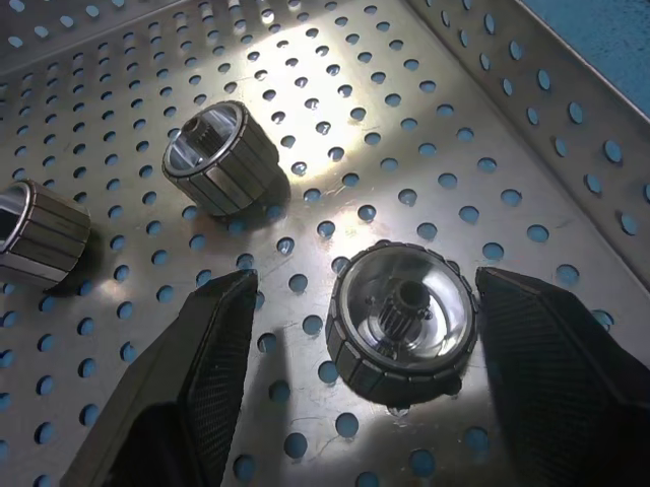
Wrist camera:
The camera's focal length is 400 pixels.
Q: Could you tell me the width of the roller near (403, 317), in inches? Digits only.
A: 1.4
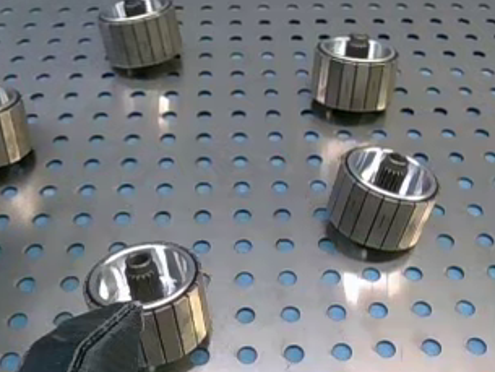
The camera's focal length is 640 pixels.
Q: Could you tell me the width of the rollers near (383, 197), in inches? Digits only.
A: 1.4
